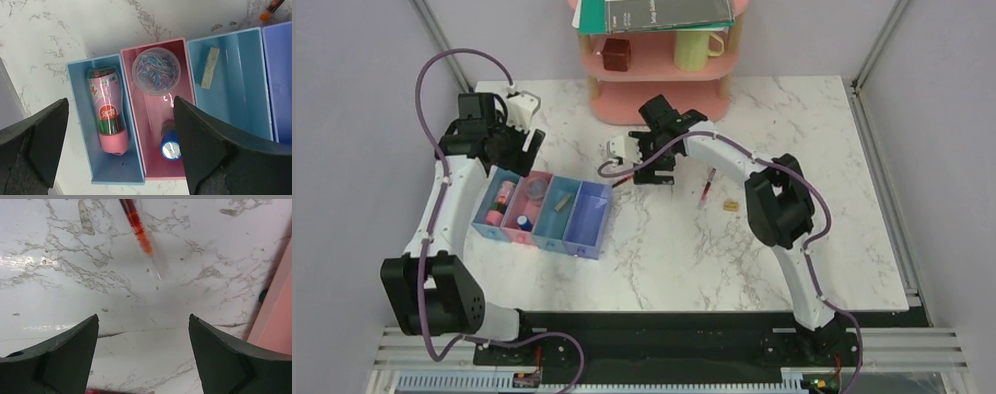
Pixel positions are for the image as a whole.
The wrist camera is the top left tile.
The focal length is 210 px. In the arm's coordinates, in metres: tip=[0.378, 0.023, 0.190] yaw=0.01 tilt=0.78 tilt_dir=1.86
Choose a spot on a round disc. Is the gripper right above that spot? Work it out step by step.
Round disc: at (156, 71)
Where the gripper would land: (148, 76)
Gap right in the image: about 0.010 m
Gap up in the image: about 0.007 m
Image right, in the arm's axes = (cos(yaw), sin(yaw)) = (cos(0.01), sin(0.01)) = (1.000, 0.010)
Image up, in the arm's axes = (-sin(yaw), cos(yaw)) = (-0.010, 1.000)
Move = gap right * image right + gap up * image up = 0.010 * (1.000, 0.010) + 0.007 * (-0.010, 1.000) = (0.010, 0.007) m
New position = tip + move = (0.378, 0.023) + (0.010, 0.007) = (0.388, 0.030) m
Length of the move = sqrt(0.010^2 + 0.007^2) = 0.012 m
Lined up (within 0.02 m)? 0.012 < 0.02, so yes
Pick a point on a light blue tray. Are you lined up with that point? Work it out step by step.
Light blue tray: at (233, 91)
Where the gripper would land: (148, 76)
Gap right in the image: about 0.113 m
Gap up in the image: about -0.024 m
Image right, in the arm's axes = (cos(yaw), sin(yaw)) = (cos(0.01), sin(0.01)) = (1.000, 0.010)
Image up, in the arm's axes = (-sin(yaw), cos(yaw)) = (-0.010, 1.000)
Move = gap right * image right + gap up * image up = 0.113 * (1.000, 0.010) + (-0.024) * (-0.010, 1.000) = (0.113, -0.023) m
New position = tip + move = (0.378, 0.023) + (0.113, -0.023) = (0.491, 0.000) m
Length of the move = sqrt(0.113^2 + (-0.023)^2) = 0.115 m
Lined up (within 0.02 m)? 0.115 >= 0.02, so no
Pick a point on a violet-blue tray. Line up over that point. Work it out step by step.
Violet-blue tray: at (279, 81)
Where the gripper would land: (148, 76)
Gap right in the image: about 0.169 m
Gap up in the image: about -0.008 m
Image right, in the arm's axes = (cos(yaw), sin(yaw)) = (cos(0.01), sin(0.01)) = (1.000, 0.010)
Image up, in the arm's axes = (-sin(yaw), cos(yaw)) = (-0.010, 1.000)
Move = gap right * image right + gap up * image up = 0.169 * (1.000, 0.010) + (-0.008) * (-0.010, 1.000) = (0.169, -0.006) m
New position = tip + move = (0.378, 0.023) + (0.169, -0.006) = (0.547, 0.017) m
Length of the move = sqrt(0.169^2 + (-0.006)^2) = 0.169 m
Lined up to begin with (within 0.02 m)? 0.169 >= 0.02, so no
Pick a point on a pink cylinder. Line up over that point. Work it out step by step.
Pink cylinder: at (107, 113)
Where the gripper would land: (148, 76)
Gap right in the image: about -0.057 m
Gap up in the image: about -0.052 m
Image right, in the arm's axes = (cos(yaw), sin(yaw)) = (cos(0.01), sin(0.01)) = (1.000, 0.010)
Image up, in the arm's axes = (-sin(yaw), cos(yaw)) = (-0.010, 1.000)
Move = gap right * image right + gap up * image up = -0.057 * (1.000, 0.010) + (-0.052) * (-0.010, 1.000) = (-0.056, -0.053) m
New position = tip + move = (0.378, 0.023) + (-0.056, -0.053) = (0.322, -0.030) m
Length of the move = sqrt((-0.056)^2 + (-0.053)^2) = 0.077 m
Lined up to begin with (within 0.02 m)? 0.077 >= 0.02, so no
